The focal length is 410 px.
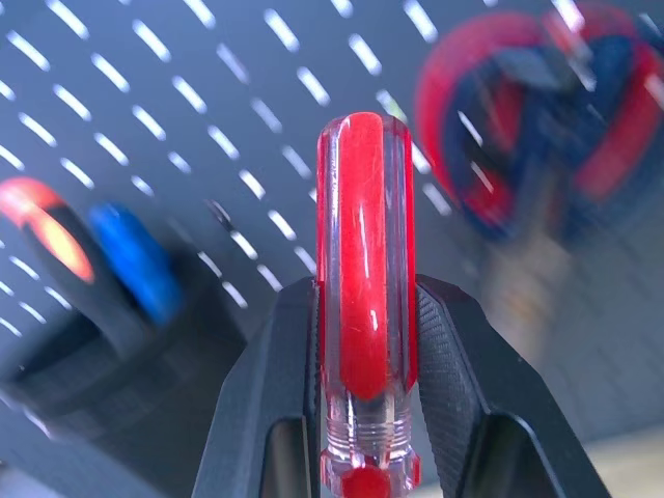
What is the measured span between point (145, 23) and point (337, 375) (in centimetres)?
15.6

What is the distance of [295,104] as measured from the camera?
0.167m

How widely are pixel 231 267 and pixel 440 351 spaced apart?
5.96 inches

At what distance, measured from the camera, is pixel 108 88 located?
0.572 feet

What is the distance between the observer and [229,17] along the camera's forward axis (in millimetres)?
154

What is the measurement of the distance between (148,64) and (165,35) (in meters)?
0.014

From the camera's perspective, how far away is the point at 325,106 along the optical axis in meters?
0.166

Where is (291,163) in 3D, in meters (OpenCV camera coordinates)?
(-0.018, -0.038, 0.179)

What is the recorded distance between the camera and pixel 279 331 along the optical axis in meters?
0.076

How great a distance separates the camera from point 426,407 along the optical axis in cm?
8.4

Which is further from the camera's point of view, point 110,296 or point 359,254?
point 110,296

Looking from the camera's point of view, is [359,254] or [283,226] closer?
[359,254]

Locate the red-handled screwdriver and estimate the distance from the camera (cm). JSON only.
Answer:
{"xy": [365, 310], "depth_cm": 8.7}

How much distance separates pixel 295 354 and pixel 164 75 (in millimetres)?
148

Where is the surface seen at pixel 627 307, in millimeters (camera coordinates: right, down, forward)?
(147, 28, 202)

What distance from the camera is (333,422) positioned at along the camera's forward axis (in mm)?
89

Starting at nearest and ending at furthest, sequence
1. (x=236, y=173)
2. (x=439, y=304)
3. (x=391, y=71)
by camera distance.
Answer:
(x=439, y=304) → (x=391, y=71) → (x=236, y=173)

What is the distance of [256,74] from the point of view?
6.42 inches
